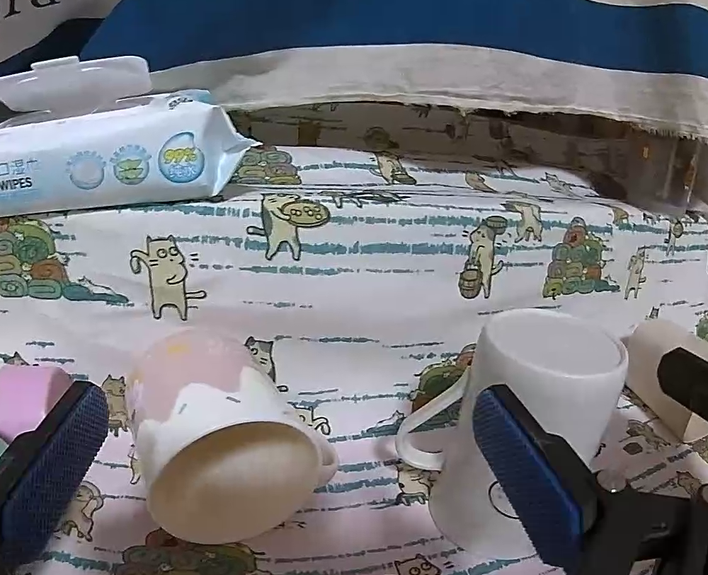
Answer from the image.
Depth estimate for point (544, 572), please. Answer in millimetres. 174 millimetres
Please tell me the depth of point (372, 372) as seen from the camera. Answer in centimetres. 29 centimetres
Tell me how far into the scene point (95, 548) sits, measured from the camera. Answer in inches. 6 inches
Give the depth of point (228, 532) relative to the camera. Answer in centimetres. 19 centimetres
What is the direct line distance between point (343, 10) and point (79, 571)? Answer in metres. 0.38 metres
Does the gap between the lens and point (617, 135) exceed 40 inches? no
